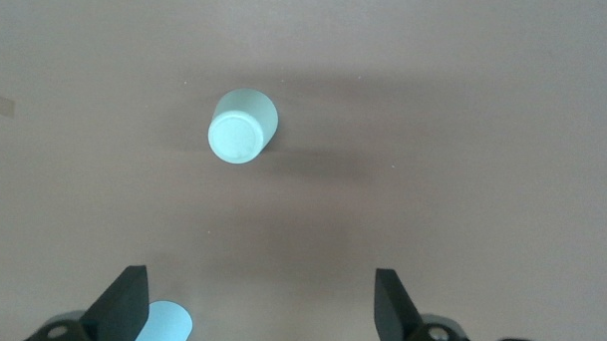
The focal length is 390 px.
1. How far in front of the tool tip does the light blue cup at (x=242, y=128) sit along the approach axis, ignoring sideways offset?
229 mm
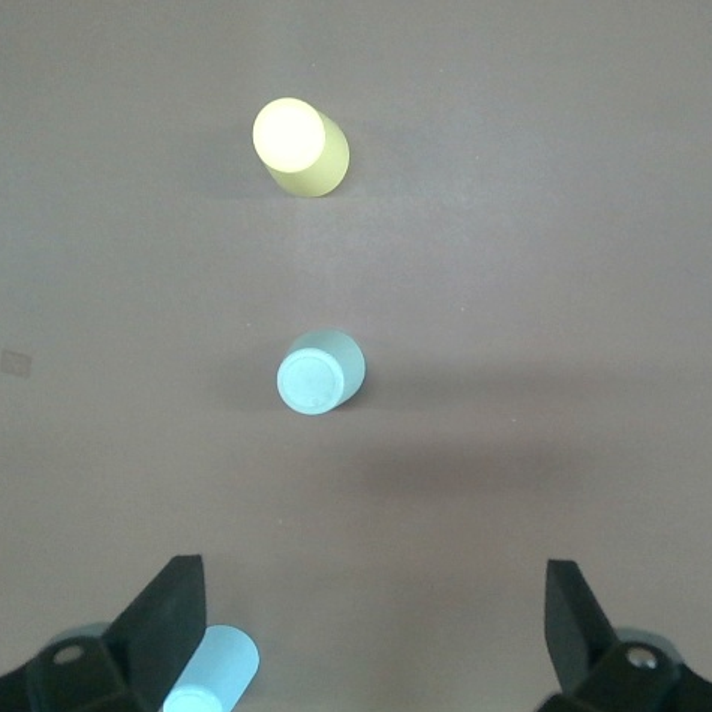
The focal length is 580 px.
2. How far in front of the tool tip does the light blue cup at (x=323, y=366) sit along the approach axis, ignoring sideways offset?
321 mm
